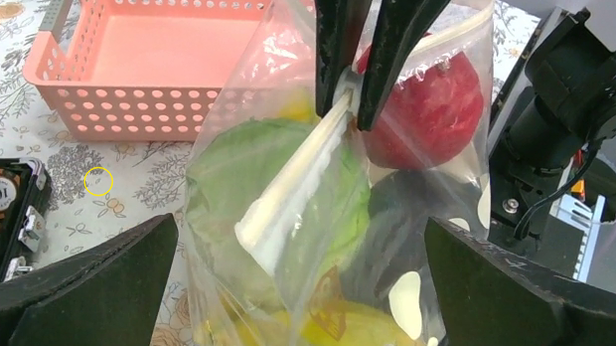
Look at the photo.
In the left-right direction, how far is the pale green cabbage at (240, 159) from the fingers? 3cm to the left.
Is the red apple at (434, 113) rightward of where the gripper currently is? yes
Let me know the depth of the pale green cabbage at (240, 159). Roughly 19cm.
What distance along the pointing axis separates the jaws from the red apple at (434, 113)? Estimated 5cm.
